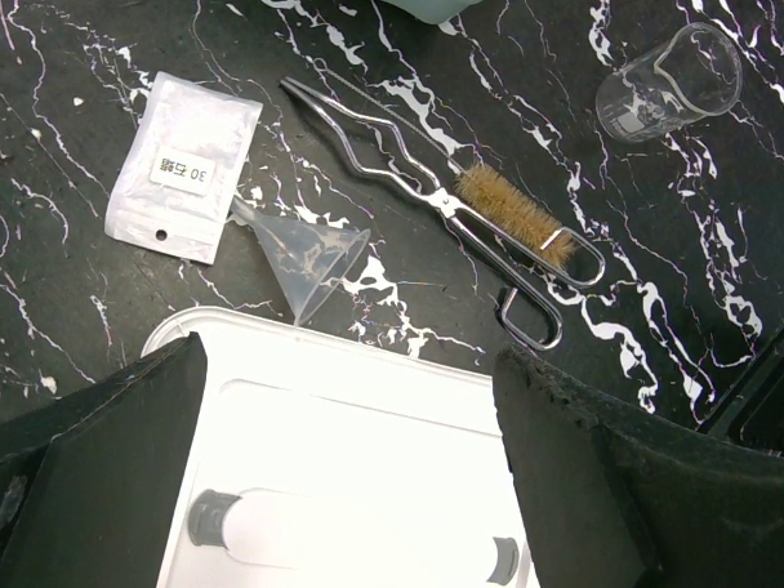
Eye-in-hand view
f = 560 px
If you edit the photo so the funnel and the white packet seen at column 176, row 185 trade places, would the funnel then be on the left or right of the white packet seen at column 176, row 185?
left
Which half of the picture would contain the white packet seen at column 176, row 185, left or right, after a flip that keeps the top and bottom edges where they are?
right
